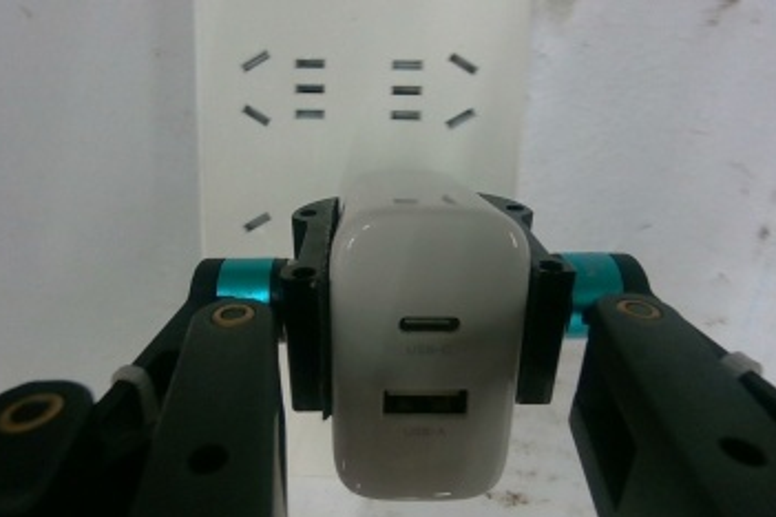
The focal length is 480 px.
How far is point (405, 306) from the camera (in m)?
0.084
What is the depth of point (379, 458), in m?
0.092
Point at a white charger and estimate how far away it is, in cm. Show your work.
Pixel: (430, 252)
Edges: (332, 335), (520, 335)
Apparent size = 520 - 332 = 188 px
Actual size ≈ 3.4 cm
Depth = focal length × actual size / apparent size = 480 × 3.4 / 188 = 8.7 cm
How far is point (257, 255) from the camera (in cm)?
13.4
